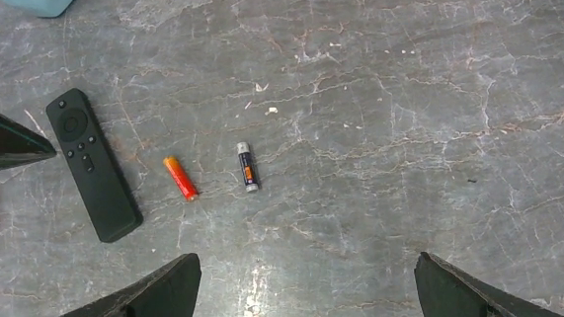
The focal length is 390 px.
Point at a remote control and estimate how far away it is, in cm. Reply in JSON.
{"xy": [106, 194], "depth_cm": 33.0}
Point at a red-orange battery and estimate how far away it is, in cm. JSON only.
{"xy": [171, 162], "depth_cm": 32.7}
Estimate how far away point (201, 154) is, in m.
0.333
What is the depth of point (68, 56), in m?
0.379
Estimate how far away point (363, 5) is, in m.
0.328
